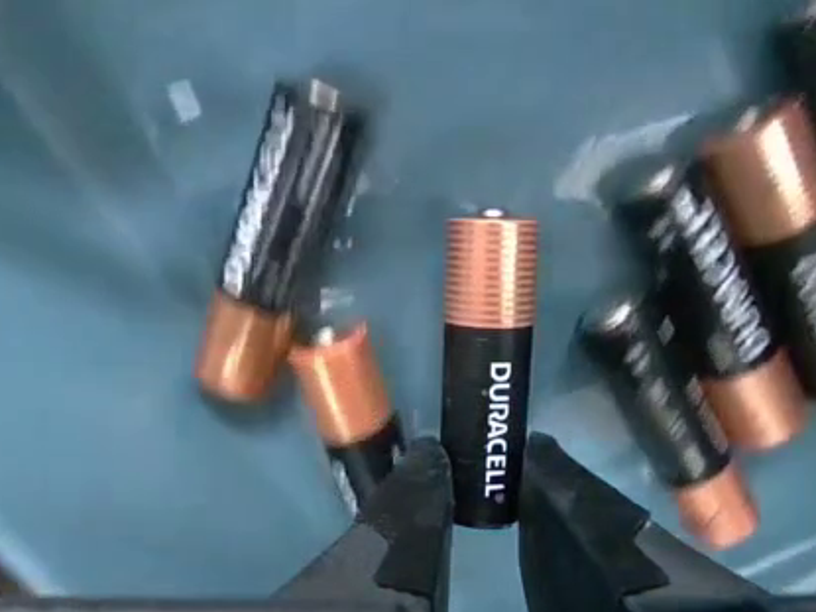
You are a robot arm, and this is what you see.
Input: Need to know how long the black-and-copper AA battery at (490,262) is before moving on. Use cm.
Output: Around 4.8 centimeters long.
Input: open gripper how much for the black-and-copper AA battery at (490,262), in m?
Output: 0.013 meters wide.
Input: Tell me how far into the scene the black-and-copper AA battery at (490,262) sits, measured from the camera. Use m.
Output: Looks like 0.092 meters.
